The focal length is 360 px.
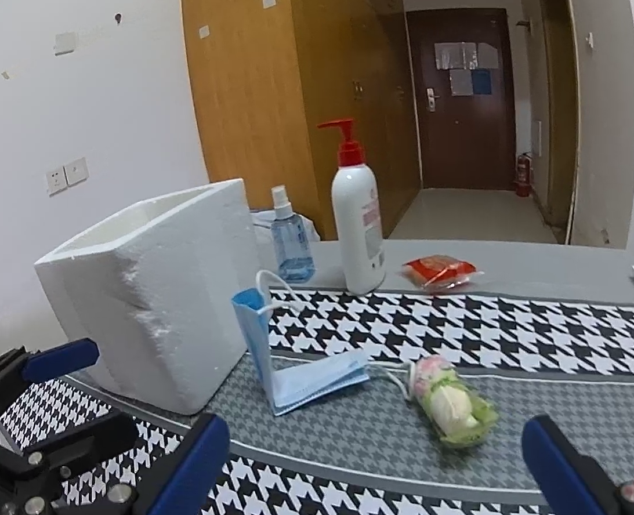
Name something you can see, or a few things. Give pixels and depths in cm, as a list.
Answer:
- foam box (154,292): 24.4 cm
- folded face masks (305,367): 29.1 cm
- wrapped soft toy (450,405): 19.0 cm

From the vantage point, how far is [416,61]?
3.236 metres

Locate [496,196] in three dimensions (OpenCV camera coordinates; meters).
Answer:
(1.759, -0.663, 3.207)

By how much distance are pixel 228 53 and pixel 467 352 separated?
1616mm

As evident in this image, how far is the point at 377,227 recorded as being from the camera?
1.324 feet

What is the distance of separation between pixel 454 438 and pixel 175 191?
159.4cm

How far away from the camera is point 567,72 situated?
181.7cm

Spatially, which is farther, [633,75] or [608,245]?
[608,245]

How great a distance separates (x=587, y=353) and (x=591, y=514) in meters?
0.266

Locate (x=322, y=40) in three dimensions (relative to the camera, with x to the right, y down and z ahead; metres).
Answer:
(-0.016, -1.050, 1.487)

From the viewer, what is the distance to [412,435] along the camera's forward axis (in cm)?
21.7

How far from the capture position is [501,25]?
2.680m

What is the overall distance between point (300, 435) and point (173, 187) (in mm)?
1507

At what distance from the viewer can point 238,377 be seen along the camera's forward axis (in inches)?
12.46

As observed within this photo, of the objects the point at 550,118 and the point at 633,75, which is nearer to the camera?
the point at 633,75

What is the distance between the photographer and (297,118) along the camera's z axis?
4.667 feet

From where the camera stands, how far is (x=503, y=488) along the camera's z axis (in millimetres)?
159

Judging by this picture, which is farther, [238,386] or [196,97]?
[196,97]
